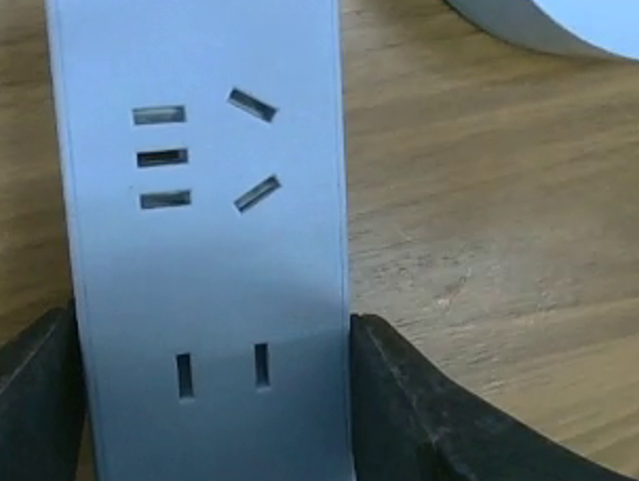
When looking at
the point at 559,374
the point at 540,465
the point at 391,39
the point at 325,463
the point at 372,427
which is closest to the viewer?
the point at 540,465

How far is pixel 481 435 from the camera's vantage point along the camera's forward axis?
0.297ft

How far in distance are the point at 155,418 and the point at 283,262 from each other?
1.26 inches

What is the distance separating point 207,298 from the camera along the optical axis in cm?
12.8

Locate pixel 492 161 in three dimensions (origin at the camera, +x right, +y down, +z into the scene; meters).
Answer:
(0.035, -0.016, 0.174)

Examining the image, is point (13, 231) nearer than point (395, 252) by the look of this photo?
Yes

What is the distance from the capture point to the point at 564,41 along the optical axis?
0.150 m

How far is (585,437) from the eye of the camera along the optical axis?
0.196 meters

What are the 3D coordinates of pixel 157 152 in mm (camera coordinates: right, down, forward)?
(-24, -13, 122)

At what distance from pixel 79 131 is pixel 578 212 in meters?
0.113

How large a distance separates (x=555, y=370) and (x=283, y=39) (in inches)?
4.17

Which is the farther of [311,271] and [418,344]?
[418,344]

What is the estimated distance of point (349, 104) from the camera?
16.0 cm

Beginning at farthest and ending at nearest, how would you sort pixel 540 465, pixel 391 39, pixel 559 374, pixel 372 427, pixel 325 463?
pixel 559 374 > pixel 391 39 > pixel 325 463 > pixel 372 427 > pixel 540 465

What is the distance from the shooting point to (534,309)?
185 mm

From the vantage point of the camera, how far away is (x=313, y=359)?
0.442 feet

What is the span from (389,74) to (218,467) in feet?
0.264

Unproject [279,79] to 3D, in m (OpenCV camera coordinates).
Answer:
(-0.006, -0.024, 0.125)

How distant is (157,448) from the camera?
130 mm

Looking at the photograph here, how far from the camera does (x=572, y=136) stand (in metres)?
0.180

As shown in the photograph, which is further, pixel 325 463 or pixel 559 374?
pixel 559 374

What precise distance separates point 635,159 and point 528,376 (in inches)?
2.10

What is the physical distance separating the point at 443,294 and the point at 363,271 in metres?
0.019
